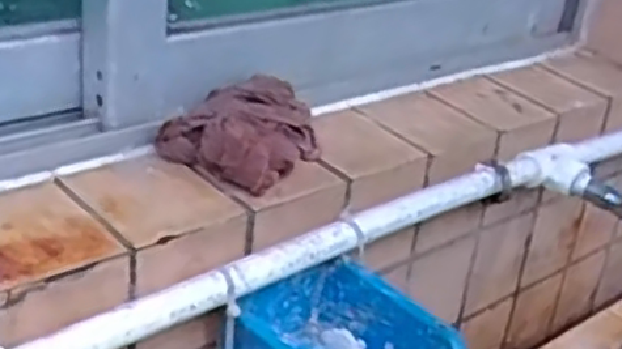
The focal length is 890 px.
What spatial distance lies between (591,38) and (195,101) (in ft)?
1.893

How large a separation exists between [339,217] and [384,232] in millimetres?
41

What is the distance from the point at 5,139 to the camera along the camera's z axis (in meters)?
0.615

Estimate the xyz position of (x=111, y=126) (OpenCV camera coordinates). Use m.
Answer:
(-0.150, -0.037, 0.657)

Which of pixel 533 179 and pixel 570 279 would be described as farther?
pixel 570 279

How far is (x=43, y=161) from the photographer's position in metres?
0.627

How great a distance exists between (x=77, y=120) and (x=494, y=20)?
0.504 metres

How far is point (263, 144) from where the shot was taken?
2.134 feet

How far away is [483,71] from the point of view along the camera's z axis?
98.8 cm

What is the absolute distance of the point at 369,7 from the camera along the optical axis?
81.5cm

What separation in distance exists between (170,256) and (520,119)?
0.440 metres

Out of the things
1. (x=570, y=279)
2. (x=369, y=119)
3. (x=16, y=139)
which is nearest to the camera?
(x=16, y=139)

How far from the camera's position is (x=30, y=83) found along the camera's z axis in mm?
635

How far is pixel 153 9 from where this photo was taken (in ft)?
2.150

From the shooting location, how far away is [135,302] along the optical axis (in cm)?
56.1

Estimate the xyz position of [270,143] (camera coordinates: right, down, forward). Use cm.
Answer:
(-3.1, -2.3, 65.7)

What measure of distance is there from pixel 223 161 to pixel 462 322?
0.415 metres

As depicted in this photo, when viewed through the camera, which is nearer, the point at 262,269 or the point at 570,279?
the point at 262,269

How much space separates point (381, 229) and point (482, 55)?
0.340 metres

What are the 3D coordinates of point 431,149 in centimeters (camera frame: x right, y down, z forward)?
(10.4, -2.1, 79.8)

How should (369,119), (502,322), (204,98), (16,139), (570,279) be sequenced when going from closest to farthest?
(16,139), (204,98), (369,119), (502,322), (570,279)

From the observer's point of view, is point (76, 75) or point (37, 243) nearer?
point (37, 243)

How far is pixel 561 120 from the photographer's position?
0.945 m
